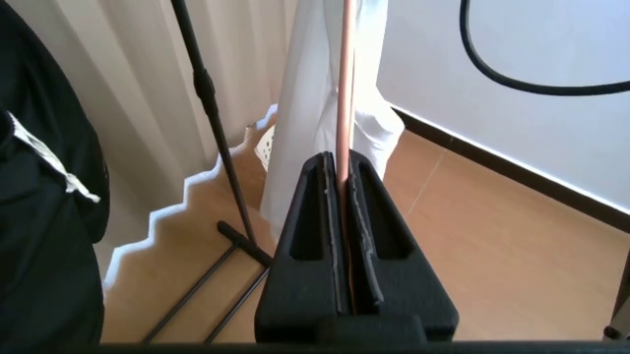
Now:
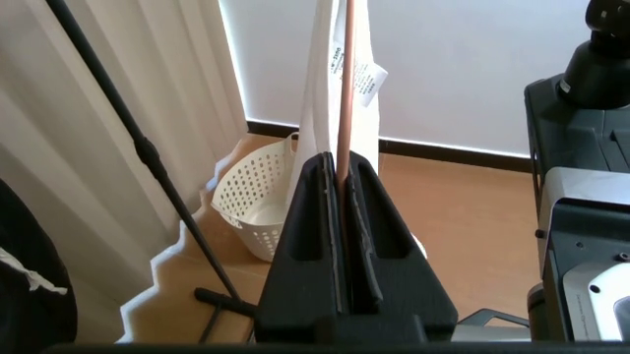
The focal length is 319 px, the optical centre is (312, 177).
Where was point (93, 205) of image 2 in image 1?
[146, 114]
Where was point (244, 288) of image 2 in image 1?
[262, 235]
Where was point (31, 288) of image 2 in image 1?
[68, 190]
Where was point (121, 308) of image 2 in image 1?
[151, 213]
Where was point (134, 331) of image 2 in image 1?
[156, 238]
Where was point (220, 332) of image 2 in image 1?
[233, 266]
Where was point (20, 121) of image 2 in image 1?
[97, 16]
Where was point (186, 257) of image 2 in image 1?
[217, 186]
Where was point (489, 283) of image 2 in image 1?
[504, 318]
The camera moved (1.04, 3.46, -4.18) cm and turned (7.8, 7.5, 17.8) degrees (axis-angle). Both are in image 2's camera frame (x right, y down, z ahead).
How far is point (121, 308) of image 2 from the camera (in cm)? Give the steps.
Match in image 1: (151, 213)
Lens distortion: small
Without the rotation = (151, 213) rotated by (-7.8, -7.5, -17.8) degrees = (116, 323)
Disparity in y = 323 - 308 = 15 px
Pixels from centre = 323 - 177 = 146 px
Depth = (focal length * move down - pixels from centre * move ahead) / disparity = (319 * 3.46 - 146 * (-4.18)) / 15 = (1103.74 - (-610.28)) / 15 = 1714.02 / 15 = 114.3 cm
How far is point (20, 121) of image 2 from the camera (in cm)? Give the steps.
Match in image 1: (97, 16)
Lens distortion: small
Without the rotation = (97, 16) rotated by (-7.8, -7.5, -17.8) degrees = (6, 135)
Disparity in x = 6 - 20 = -14 px
Pixels from centre = 6 - 312 = -306 px
Depth = (focal length * move right - pixels from centre * move ahead) / disparity = (319 * 1.04 - (-306) * (-4.18)) / (-14) = (331.76 - 1279.08) / (-14) = -947.32 / (-14) = 67.7 cm
